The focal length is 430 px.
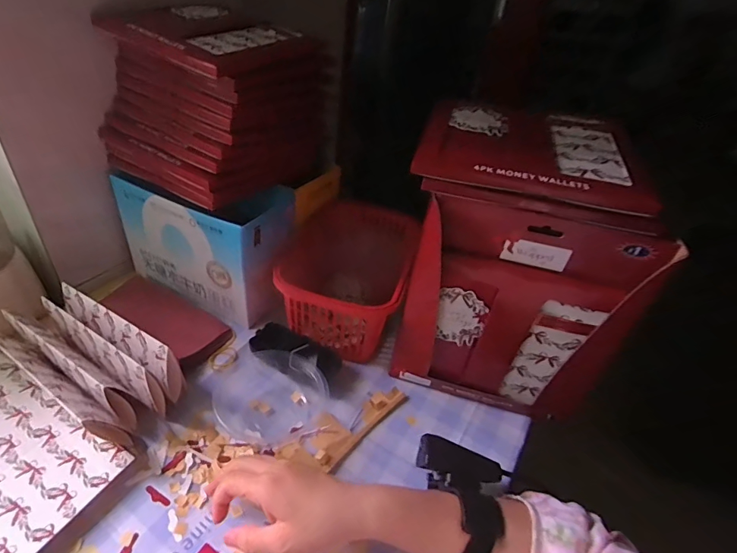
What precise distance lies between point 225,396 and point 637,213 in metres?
0.431

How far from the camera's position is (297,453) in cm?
42.4

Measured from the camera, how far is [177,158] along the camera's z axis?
46.2 cm

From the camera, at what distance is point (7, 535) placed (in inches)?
12.64

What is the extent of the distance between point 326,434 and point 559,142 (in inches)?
14.71

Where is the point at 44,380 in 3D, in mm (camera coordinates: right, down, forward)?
(-310, 100, 376)

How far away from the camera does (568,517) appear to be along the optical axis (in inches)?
14.28

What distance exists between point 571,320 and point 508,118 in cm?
21.6

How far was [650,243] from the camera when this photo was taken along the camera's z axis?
1.216ft

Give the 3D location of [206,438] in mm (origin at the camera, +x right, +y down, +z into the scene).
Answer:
(-169, 168, 427)

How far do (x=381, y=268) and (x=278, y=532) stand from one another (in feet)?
1.340

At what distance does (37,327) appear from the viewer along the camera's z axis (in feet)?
1.388

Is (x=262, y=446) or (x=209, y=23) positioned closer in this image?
(x=262, y=446)

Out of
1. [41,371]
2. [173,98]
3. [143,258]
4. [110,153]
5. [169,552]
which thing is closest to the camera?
[169,552]

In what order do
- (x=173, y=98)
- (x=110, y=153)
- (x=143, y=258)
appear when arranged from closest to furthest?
1. (x=173, y=98)
2. (x=110, y=153)
3. (x=143, y=258)

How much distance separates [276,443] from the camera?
432mm

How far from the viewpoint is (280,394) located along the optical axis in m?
0.486

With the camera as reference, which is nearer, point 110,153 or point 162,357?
point 162,357

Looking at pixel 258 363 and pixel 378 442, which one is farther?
pixel 258 363

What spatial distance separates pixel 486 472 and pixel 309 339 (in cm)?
24.0

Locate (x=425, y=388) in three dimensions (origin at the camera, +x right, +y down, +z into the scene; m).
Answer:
(0.066, 0.134, 0.519)

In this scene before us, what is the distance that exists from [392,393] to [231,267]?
0.244 metres

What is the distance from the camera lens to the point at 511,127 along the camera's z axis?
1.464ft
